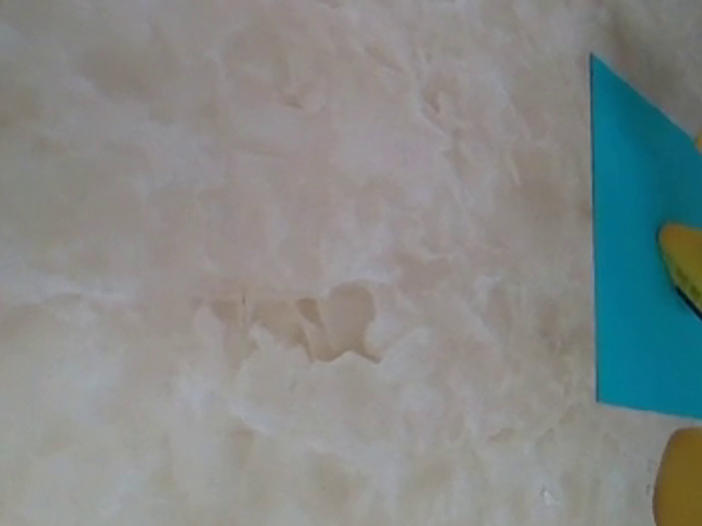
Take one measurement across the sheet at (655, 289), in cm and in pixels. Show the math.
True size ≈ 19.3 cm
Edge pixels: (649, 104), (659, 413)
Size in pixels = √((659 − 649)² + (413 − 104)²) = 309 px
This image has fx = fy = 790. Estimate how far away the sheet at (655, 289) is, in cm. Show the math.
Depth = focal length × true size / size in pixels = 790 × 19.3 / 309 = 49.3 cm
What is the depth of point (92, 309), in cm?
20.3
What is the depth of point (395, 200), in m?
0.301
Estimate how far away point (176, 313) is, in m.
0.222
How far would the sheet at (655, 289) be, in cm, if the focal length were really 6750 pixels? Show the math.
Depth = focal length × true size / size in pixels = 6750 × 19.3 / 309 = 421.6 cm
